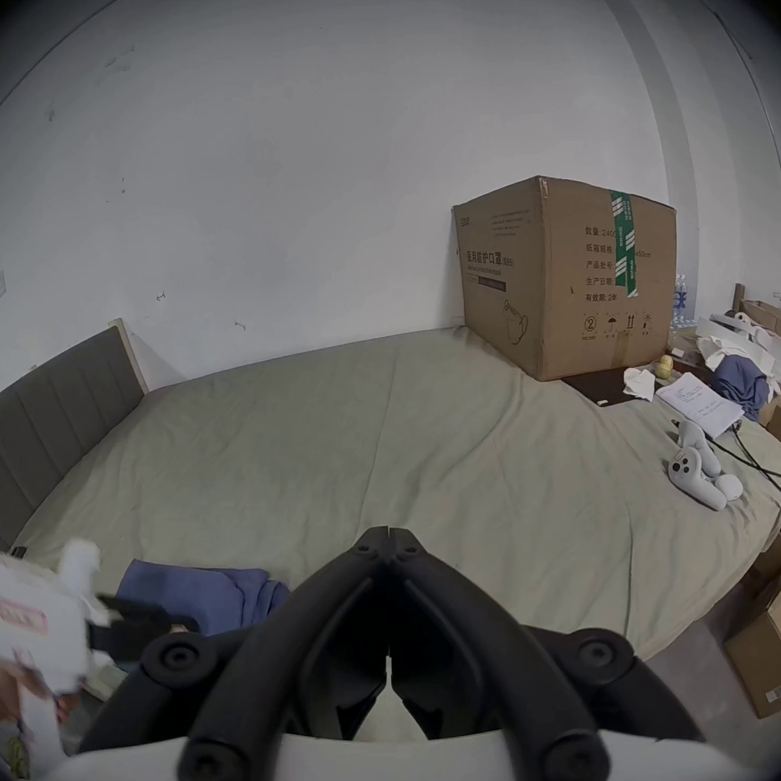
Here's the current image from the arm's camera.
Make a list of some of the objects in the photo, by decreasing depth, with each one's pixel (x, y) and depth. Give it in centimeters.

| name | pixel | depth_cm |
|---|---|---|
| crumpled white tissue | [639, 382] | 58.5 |
| large cardboard box | [562, 277] | 57.5 |
| dark blue cloth | [221, 600] | 25.9 |

